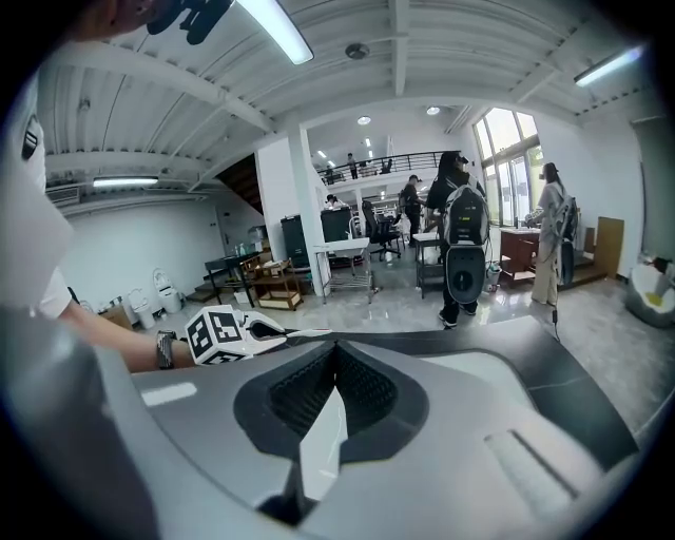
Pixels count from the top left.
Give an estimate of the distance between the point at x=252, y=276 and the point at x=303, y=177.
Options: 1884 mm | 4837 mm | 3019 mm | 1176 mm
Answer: 1884 mm
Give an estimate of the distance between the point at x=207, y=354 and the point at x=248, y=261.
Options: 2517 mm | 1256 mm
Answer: 2517 mm
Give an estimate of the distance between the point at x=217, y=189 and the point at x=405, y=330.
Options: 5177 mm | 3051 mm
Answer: 5177 mm
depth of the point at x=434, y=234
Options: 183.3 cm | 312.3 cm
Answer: 183.3 cm
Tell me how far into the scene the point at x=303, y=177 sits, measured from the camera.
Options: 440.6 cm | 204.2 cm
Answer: 204.2 cm
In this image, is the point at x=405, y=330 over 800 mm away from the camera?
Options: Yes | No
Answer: Yes
